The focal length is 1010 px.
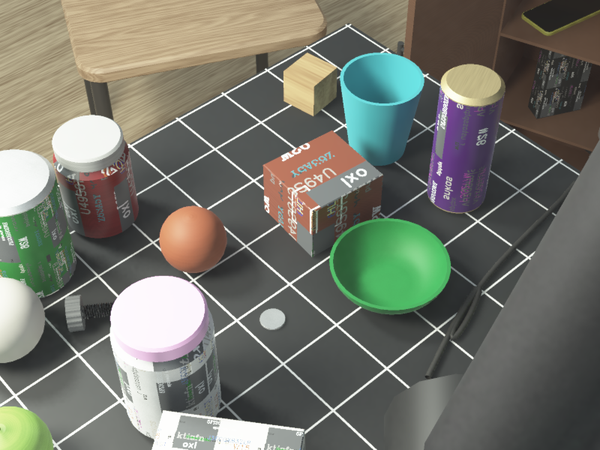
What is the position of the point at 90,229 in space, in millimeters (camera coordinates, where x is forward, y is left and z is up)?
(879, 182, -4)

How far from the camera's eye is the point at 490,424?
512mm

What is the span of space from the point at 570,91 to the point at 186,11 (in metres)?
0.750

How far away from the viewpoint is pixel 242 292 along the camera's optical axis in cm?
85.2

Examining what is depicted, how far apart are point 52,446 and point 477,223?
1.363 feet

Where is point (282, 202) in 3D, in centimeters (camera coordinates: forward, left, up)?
(87.8, 1.5, 1.9)

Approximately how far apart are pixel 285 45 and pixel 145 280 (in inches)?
42.96

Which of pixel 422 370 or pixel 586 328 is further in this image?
pixel 422 370

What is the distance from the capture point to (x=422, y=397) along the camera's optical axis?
624 millimetres

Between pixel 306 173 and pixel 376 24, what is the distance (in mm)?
1730

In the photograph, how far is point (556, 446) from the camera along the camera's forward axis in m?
0.494

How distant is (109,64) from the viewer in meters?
1.679

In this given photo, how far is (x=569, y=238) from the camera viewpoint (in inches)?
16.95

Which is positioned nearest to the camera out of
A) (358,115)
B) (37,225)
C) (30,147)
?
(37,225)

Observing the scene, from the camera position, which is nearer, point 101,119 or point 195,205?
point 101,119

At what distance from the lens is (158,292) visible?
0.703m

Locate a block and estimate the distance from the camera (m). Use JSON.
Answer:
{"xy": [310, 84], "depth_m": 0.980}

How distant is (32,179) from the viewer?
78.8 cm
